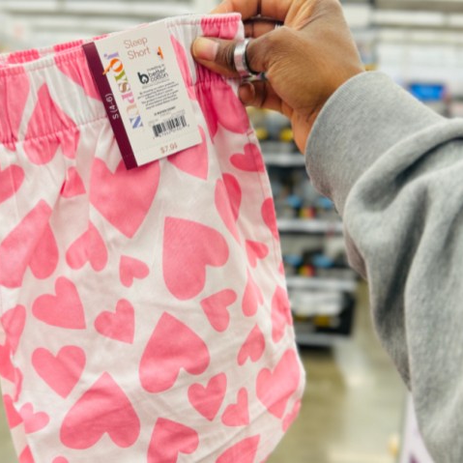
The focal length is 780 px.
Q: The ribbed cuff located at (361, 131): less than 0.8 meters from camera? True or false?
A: true
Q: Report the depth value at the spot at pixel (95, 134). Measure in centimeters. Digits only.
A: 72.7
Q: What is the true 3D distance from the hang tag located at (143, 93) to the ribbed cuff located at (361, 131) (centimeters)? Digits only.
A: 20.9
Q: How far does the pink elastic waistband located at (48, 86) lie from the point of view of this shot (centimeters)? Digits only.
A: 71.4
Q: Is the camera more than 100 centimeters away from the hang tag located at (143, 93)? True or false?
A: false
